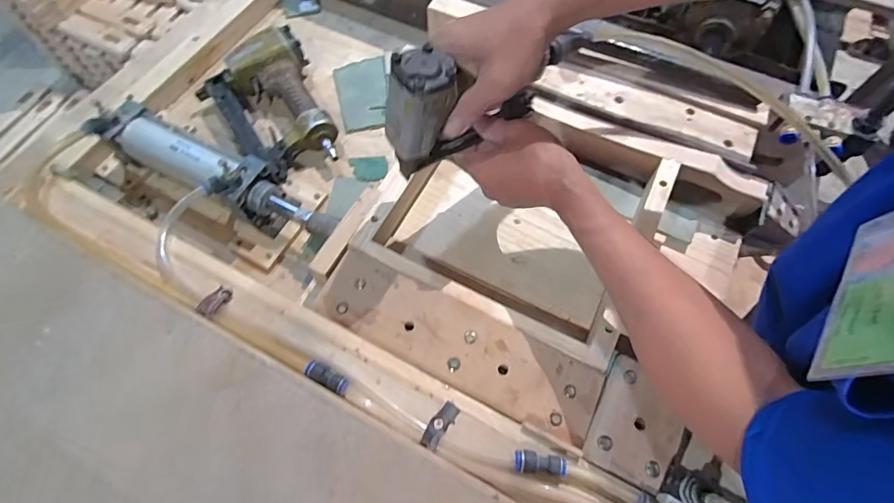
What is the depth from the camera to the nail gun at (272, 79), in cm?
60.7
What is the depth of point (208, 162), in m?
0.503
